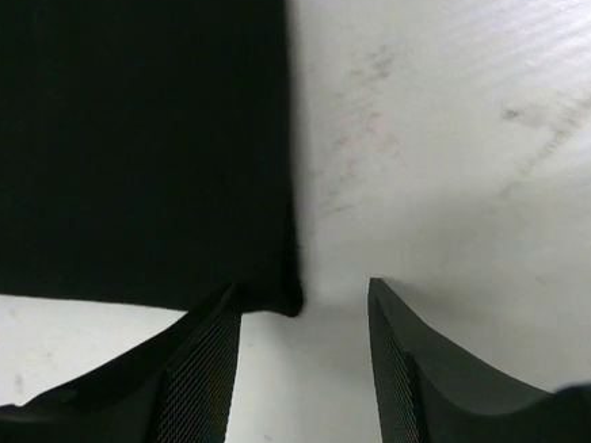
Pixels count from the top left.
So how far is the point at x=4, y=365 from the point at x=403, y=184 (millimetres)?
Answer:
212 mm
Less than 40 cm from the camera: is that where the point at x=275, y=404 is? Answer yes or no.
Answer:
yes
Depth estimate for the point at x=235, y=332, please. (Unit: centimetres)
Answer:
14.9 cm
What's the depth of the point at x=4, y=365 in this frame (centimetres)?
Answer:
25.2 cm
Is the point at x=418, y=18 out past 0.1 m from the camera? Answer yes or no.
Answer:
yes
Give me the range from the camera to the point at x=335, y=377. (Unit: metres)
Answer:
0.163 m
